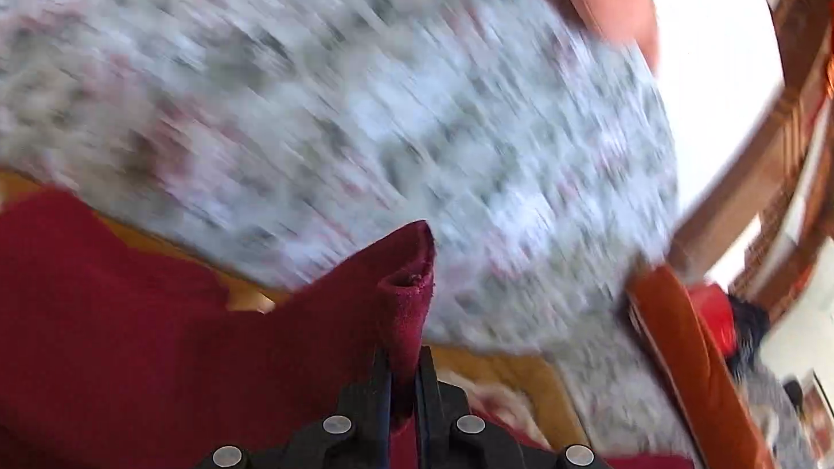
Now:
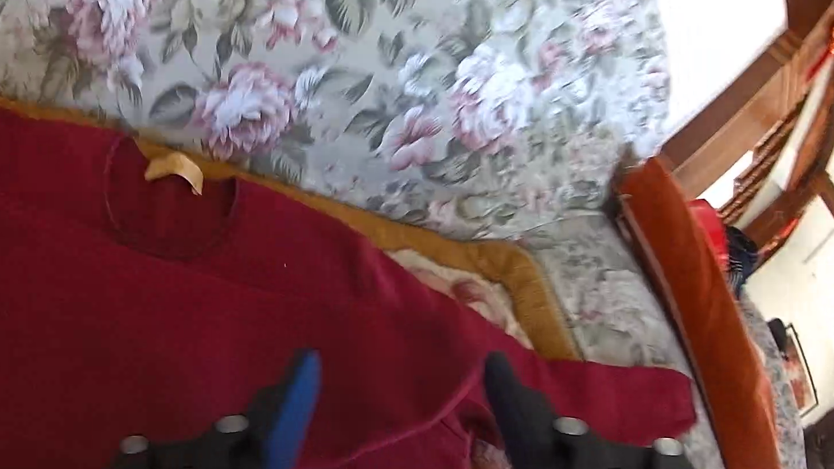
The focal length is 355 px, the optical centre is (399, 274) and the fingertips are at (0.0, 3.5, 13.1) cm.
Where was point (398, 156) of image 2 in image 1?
[439, 291]
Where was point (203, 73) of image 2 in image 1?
[278, 221]
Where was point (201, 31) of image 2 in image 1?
[276, 183]
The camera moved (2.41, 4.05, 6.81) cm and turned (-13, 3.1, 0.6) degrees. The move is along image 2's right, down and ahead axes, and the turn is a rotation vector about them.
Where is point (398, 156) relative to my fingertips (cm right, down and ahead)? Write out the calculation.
Same point in image 1: (439, 291)
Lens distortion: too large to triangulate
Depth by eye ≈ 32.9 cm
Right of the camera ≈ -0.2 cm
Down from the camera ≈ -11.3 cm
Offset = (right, down, depth) − fingertips = (-0.2, -11.3, 32.9) − (0.0, 3.5, 13.1) = (-0.2, -14.8, 19.8) cm
Between the fingers? no
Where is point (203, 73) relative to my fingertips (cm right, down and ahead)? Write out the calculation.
Same point in image 1: (278, 221)
Lens distortion: too large to triangulate
Depth by eye ≈ 20.5 cm
Right of the camera ≈ -14.8 cm
Down from the camera ≈ -15.1 cm
Offset = (right, down, depth) − fingertips = (-14.8, -15.1, 20.5) − (0.0, 3.5, 13.1) = (-14.8, -18.6, 7.4) cm
Between the fingers? no
